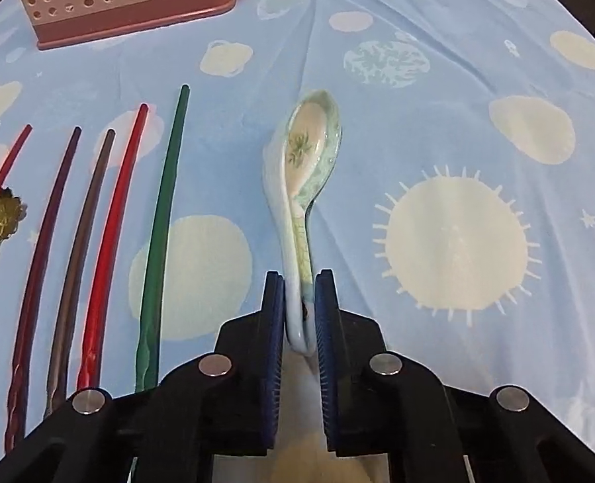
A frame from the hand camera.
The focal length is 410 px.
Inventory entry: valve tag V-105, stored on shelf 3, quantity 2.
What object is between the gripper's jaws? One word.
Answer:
spoon
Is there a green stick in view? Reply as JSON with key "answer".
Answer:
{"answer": "yes"}
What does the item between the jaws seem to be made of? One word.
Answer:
ceramic
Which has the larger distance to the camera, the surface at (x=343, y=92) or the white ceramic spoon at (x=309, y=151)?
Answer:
the surface at (x=343, y=92)
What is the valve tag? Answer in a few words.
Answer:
V-105
